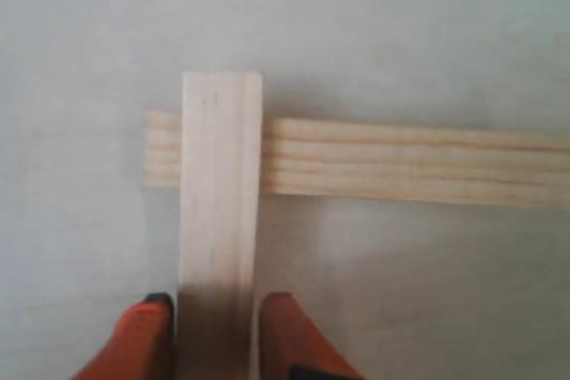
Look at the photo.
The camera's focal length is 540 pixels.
**Question:** In this image, how far are the gripper's fingertips from the top stick seen at 221,190?
**Answer:** 0.032 m

